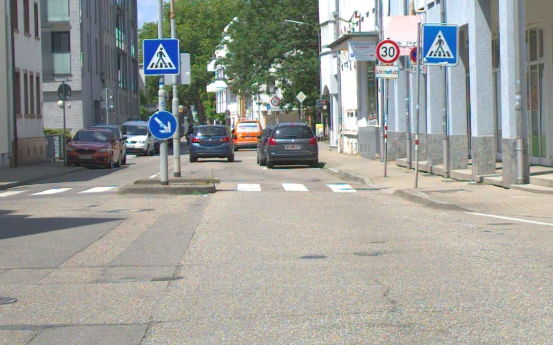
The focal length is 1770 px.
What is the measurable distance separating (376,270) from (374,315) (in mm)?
3461

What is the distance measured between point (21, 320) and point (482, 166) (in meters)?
27.4

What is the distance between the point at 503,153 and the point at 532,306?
921 inches

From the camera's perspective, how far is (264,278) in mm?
16012

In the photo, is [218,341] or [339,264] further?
[339,264]

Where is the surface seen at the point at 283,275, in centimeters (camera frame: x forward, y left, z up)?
(1617, -6, -93)

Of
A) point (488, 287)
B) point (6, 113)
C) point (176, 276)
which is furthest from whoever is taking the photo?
point (6, 113)

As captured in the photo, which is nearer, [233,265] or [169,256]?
[233,265]

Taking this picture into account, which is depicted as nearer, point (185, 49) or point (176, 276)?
point (176, 276)

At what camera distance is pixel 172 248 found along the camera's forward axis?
20.1 meters

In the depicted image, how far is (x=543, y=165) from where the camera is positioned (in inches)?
1285

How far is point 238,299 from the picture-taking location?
14.3 m

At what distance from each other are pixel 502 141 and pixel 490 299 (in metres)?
23.0

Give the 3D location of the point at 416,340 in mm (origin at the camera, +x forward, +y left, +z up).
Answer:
(11632, -914, -1093)

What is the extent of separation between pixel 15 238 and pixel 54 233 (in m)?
1.03

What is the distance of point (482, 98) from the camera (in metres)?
40.6

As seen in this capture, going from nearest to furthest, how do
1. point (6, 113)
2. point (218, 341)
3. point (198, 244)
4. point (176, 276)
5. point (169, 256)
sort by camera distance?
point (218, 341), point (176, 276), point (169, 256), point (198, 244), point (6, 113)

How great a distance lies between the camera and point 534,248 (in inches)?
730

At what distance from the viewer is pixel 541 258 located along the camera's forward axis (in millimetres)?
17041

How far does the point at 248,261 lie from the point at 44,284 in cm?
271

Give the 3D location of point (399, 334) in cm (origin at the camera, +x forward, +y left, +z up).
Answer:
(1193, -83, -108)

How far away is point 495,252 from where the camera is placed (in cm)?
1806

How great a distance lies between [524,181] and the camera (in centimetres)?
3264
